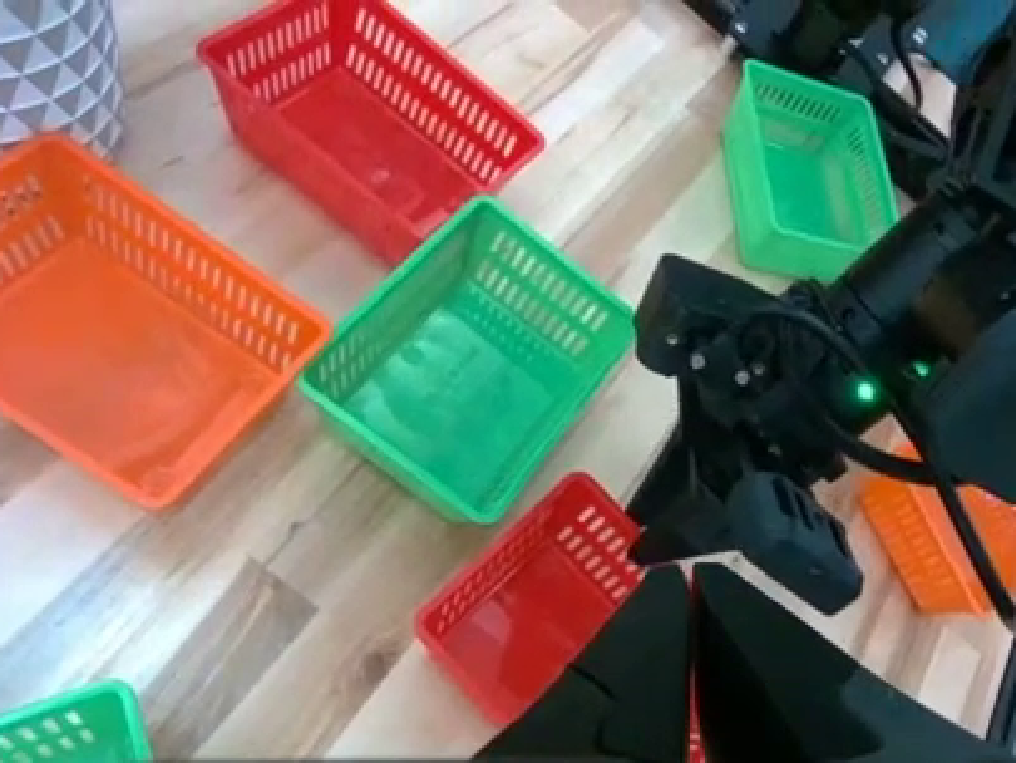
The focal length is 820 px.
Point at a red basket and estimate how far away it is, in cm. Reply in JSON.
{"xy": [513, 618], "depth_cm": 41.7}
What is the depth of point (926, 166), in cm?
67.7
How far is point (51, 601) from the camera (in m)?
0.34
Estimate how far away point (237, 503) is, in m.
0.38
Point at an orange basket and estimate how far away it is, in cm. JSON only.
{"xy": [43, 284], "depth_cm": 38.2}
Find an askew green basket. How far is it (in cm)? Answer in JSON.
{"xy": [457, 375], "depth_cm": 45.6}
